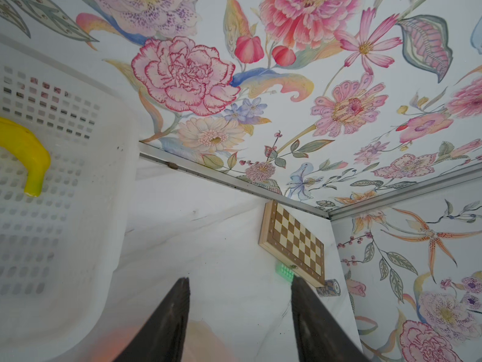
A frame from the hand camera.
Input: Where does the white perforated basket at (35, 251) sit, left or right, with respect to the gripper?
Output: Left, no doubt.
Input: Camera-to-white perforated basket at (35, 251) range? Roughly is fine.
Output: Around 10 inches.
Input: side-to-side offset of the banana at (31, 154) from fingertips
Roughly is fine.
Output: Around 10 inches to the left.
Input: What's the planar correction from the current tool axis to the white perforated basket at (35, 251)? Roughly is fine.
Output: Go 10 inches to the left and 4 inches down.
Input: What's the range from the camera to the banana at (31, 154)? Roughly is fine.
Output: 10 inches, roughly.
